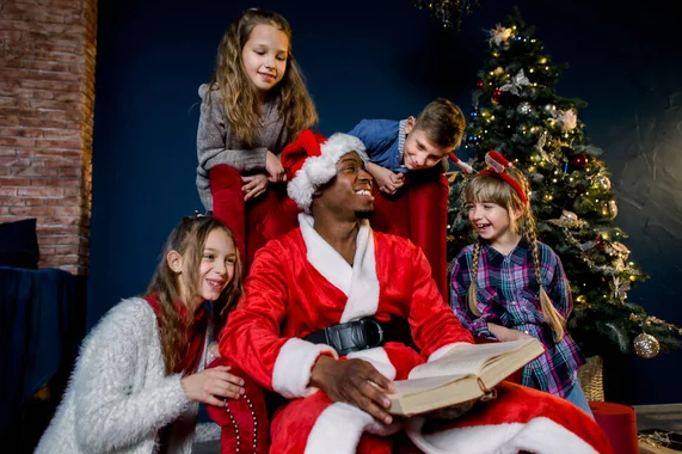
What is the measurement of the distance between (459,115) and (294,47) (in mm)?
2767

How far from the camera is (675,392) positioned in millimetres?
4968

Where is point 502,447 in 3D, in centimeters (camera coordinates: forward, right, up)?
(142, 43, -59)

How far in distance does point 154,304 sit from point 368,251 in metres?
0.83

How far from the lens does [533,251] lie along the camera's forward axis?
2641 millimetres

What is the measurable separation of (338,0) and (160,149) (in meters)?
2.14

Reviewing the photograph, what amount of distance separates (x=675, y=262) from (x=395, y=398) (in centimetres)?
500

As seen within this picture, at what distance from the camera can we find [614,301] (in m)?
3.70

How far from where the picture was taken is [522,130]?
12.7 ft

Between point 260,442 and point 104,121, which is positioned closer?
point 260,442

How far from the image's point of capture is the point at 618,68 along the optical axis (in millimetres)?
5251

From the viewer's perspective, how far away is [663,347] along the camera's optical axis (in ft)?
12.4

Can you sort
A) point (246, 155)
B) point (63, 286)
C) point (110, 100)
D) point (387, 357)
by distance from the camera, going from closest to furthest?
point (387, 357) → point (246, 155) → point (63, 286) → point (110, 100)

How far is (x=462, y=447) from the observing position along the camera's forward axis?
1.45m

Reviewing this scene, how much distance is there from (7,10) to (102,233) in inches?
74.4

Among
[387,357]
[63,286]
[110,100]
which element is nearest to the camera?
[387,357]

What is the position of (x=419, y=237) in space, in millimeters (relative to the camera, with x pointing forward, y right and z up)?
(2576, 386, -50)

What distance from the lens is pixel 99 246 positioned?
435 centimetres

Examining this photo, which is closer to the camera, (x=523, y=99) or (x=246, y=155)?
(x=246, y=155)

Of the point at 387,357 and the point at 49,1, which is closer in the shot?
the point at 387,357

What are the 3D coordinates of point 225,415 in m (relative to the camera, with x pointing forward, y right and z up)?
(1.54, -0.34, -0.55)

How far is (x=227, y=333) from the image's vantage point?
1.75 m

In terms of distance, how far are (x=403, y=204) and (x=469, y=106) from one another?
2846mm
